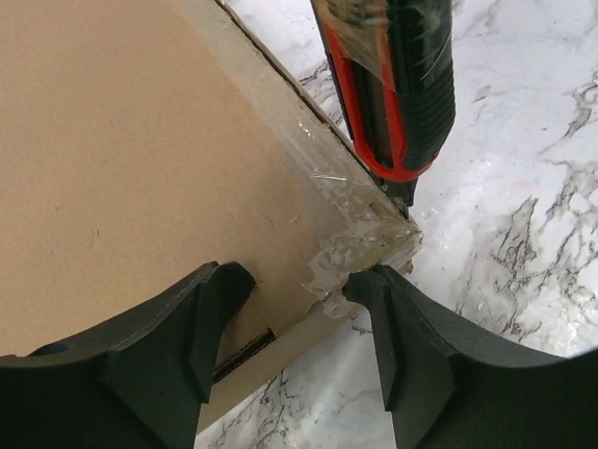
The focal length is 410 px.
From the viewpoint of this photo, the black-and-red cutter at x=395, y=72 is 8.4 cm away.
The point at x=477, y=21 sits 24.3 cm from the camera.
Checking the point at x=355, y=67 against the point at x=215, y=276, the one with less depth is the point at x=355, y=67.
